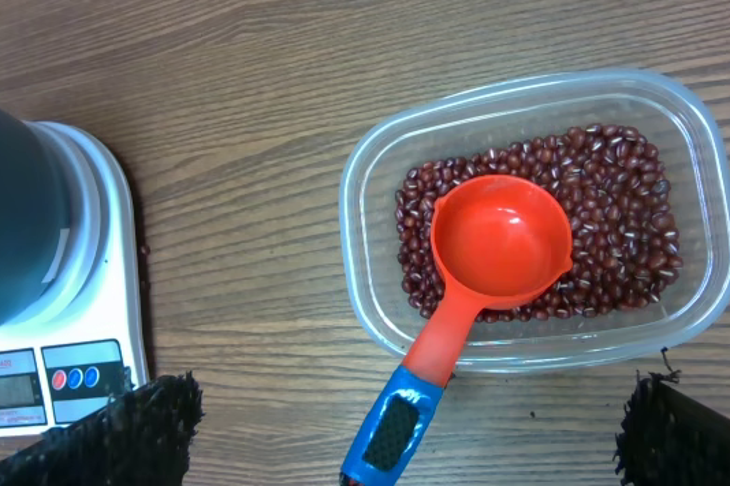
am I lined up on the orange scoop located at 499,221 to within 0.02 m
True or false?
False.

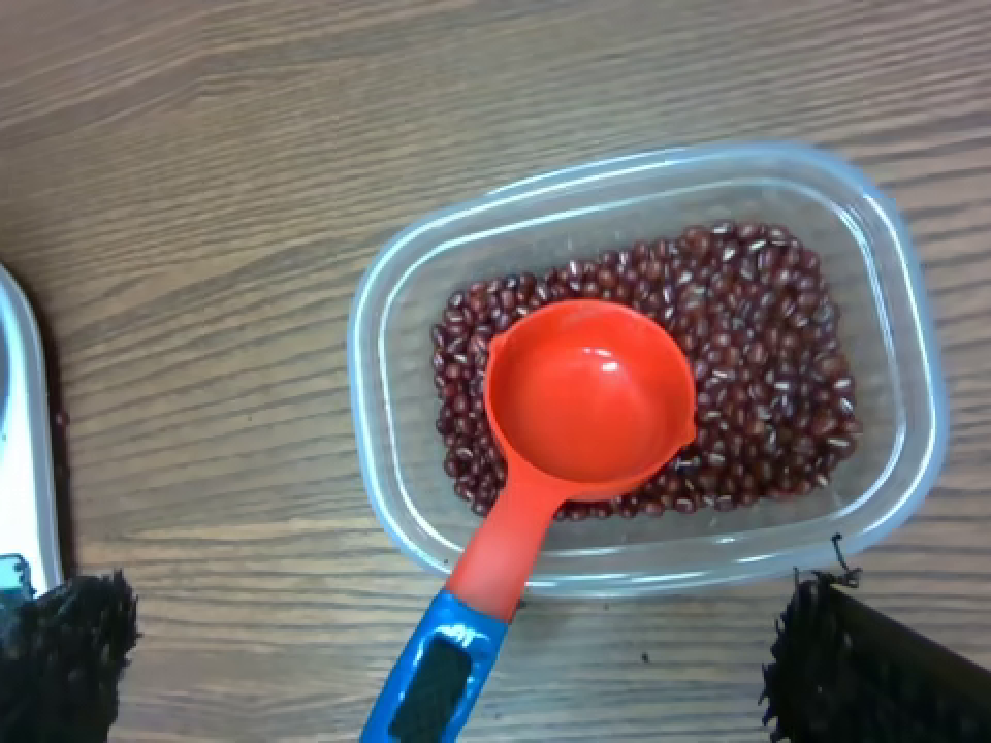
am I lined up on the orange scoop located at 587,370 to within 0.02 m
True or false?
False.

